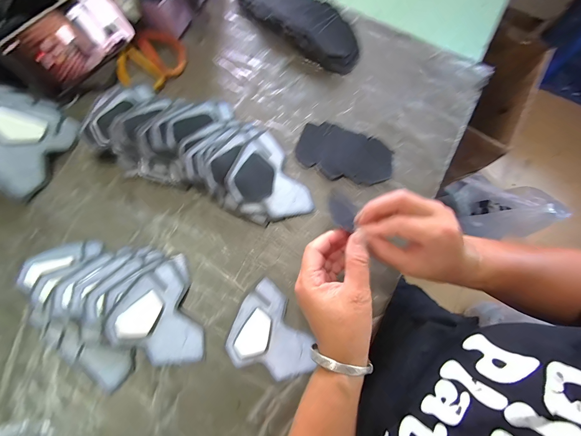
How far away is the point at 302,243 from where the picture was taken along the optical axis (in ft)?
1.217

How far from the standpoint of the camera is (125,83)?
413 millimetres

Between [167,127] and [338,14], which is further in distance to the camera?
[338,14]

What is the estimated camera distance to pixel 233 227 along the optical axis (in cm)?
37.8

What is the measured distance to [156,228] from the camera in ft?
1.226

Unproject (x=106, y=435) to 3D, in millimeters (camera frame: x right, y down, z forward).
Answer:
(-216, 254, 317)

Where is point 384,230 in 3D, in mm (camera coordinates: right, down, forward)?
(88, 12, 252)

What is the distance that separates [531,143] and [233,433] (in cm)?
174.5

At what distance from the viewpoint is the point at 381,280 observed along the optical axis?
350 millimetres

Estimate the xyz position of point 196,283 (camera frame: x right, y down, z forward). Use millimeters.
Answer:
(-125, 86, 359)

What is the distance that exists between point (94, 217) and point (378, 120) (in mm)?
436

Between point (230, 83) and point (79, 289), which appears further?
point (230, 83)

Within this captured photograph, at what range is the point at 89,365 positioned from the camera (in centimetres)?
33.0

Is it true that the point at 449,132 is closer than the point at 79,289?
No

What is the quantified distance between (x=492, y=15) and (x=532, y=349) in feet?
2.047

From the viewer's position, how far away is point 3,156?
0.357 metres

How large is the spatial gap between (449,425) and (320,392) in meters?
0.098

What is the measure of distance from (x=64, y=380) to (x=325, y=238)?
1.193 ft

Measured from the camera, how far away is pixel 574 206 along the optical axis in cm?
143.6

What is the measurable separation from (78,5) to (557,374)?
635 millimetres

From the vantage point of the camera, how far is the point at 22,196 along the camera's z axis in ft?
1.236
